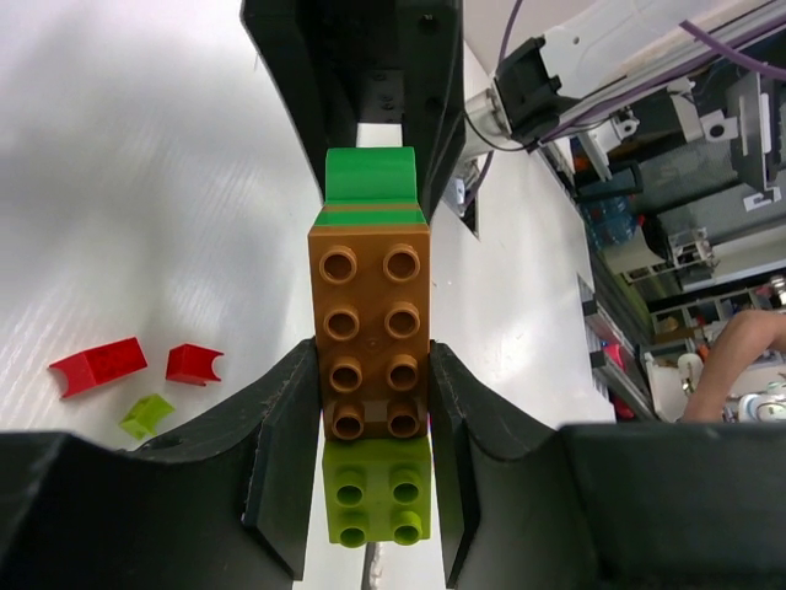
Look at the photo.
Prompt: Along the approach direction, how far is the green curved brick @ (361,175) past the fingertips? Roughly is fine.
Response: Estimated 56 millimetres.

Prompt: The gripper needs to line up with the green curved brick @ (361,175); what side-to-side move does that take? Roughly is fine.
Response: About 5 millimetres to the left, I think.

